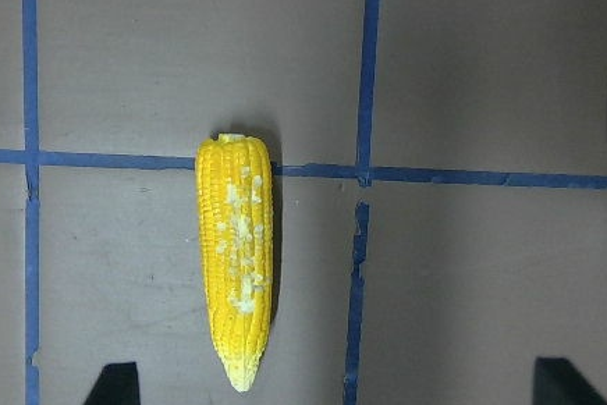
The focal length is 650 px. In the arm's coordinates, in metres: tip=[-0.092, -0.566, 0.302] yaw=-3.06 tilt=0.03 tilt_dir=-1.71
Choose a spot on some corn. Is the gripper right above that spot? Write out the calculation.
Corn: at (234, 262)
Spot straight below the gripper: (299, 188)
Offset right in the picture ≈ -0.045 m
Offset up in the picture ≈ -0.043 m
Picture right, in the arm's axes = (cos(yaw), sin(yaw)) = (cos(-3.06), sin(-3.06)) = (-0.997, -0.082)
Picture up, in the arm's axes = (-sin(yaw), cos(yaw)) = (0.082, -0.997)
Move = offset right · picture right + offset up · picture up = -0.045 · (-0.997, -0.082) + (-0.043) · (0.082, -0.997) = (0.041, 0.047) m
New position = tip + move = (-0.092, -0.566) + (0.041, 0.047) = (-0.051, -0.519) m
Distance to move = √(0.041² + 0.047²) = 0.062 m
Lined up (within 0.02 m)? 0.062 ≥ 0.02, so no
